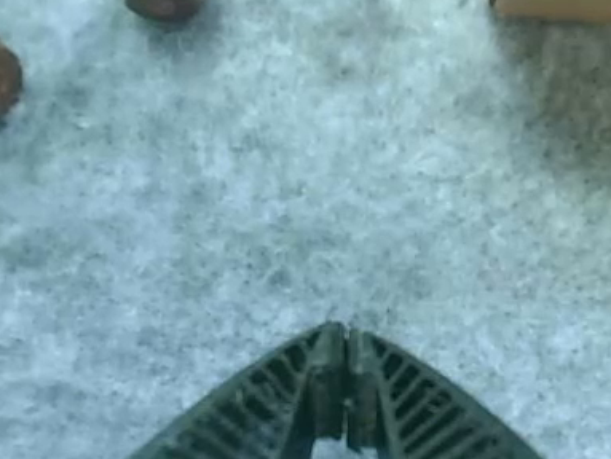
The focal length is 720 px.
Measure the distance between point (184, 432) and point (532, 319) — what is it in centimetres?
6.7

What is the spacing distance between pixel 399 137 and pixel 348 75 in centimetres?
1.6

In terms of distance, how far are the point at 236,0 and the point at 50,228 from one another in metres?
0.058

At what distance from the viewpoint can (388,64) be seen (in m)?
0.141

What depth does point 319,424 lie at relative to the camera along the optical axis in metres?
0.117

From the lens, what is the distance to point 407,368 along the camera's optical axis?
0.373 feet

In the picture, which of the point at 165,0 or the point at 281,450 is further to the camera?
the point at 165,0

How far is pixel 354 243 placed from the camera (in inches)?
5.44

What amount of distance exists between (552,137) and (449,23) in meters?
0.031

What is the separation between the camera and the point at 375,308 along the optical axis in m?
0.136

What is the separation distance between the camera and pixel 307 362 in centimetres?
11.7

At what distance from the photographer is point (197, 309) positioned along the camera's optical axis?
0.463 ft

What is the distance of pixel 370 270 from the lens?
0.137 metres

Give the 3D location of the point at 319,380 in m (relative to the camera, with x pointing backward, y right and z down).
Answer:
(-0.114, 0.002, 0.024)

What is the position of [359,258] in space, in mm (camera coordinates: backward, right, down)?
(-138, 10, 6)

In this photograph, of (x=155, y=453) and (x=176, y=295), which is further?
(x=176, y=295)

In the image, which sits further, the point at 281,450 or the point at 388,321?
the point at 388,321

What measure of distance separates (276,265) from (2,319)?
53 millimetres

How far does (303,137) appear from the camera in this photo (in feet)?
0.466

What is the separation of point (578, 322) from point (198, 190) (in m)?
0.077

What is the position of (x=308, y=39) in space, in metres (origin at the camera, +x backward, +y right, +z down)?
(-0.144, 0.001, -0.038)
